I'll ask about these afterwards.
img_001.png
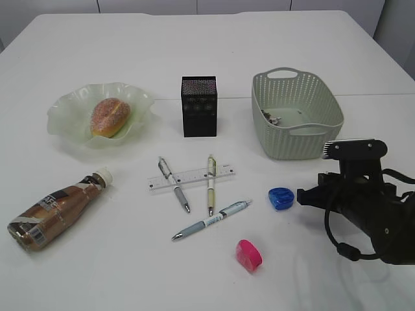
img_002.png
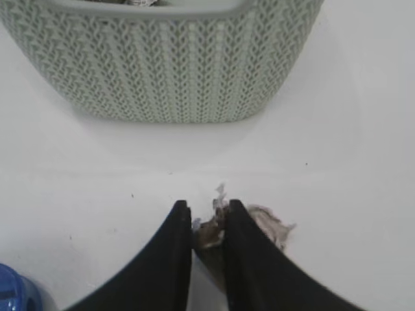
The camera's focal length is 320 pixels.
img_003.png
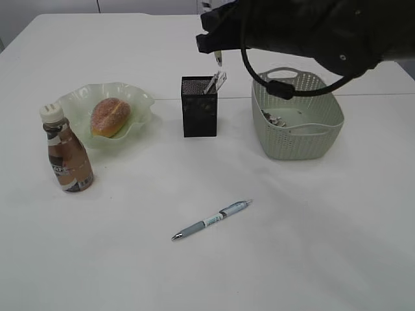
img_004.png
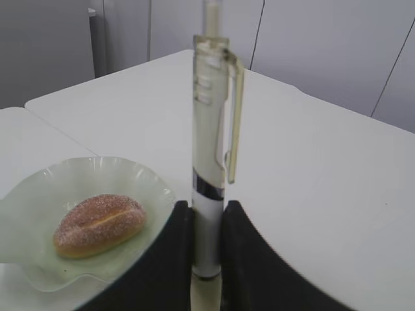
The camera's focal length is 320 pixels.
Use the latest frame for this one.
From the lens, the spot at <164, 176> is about 22.3 in away.
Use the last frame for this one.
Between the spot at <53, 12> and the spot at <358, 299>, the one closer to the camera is the spot at <358, 299>.
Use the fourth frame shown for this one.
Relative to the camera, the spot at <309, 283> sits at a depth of 2.7 in.
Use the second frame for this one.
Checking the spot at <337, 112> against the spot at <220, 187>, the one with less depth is the spot at <220, 187>.
